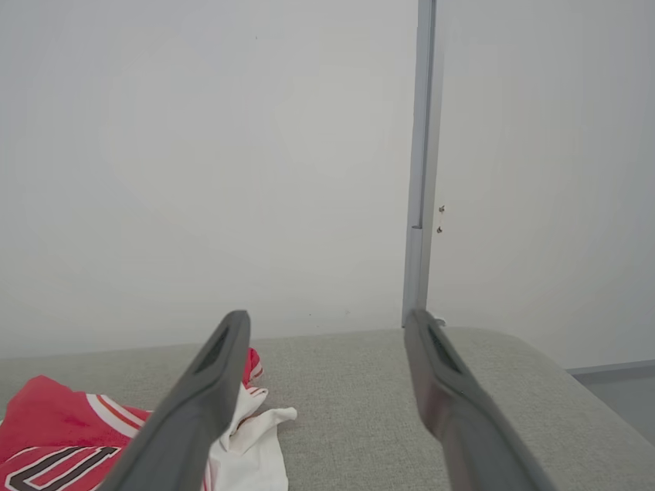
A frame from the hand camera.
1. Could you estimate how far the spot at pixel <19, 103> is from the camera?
50.3 centimetres
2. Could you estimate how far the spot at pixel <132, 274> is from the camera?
59.3 centimetres
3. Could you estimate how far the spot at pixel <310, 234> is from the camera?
62.3 centimetres
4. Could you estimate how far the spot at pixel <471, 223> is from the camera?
72.3 centimetres
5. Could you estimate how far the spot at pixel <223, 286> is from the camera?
62.2 centimetres
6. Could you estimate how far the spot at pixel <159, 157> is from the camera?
55.3 centimetres
